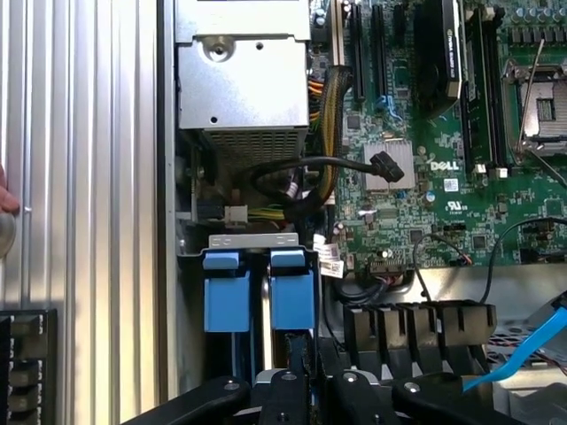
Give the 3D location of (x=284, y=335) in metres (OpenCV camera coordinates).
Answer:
(0.001, 0.061, 0.179)

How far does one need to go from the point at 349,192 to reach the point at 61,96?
0.295 meters

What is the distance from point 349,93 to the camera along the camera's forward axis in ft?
1.068

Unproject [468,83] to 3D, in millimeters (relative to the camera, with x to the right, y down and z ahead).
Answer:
(170, -122, 317)

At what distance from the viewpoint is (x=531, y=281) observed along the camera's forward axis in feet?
1.084

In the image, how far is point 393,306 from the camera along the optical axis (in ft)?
0.828

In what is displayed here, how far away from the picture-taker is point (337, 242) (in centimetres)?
31.3

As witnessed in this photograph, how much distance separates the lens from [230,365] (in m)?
0.195

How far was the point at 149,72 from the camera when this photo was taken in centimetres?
34.5

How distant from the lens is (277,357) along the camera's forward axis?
6.93 inches

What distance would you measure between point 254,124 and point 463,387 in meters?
0.184

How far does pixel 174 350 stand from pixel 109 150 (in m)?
0.251

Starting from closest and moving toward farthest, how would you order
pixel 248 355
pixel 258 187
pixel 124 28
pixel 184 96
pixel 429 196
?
pixel 184 96 < pixel 248 355 < pixel 258 187 < pixel 429 196 < pixel 124 28

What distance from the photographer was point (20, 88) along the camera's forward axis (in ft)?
1.108

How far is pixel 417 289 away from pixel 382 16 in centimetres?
26.0

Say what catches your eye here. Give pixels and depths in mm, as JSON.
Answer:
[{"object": "disk", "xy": [292, 297], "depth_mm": 173}]

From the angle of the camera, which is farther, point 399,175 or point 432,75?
point 432,75

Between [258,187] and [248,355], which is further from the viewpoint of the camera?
[258,187]
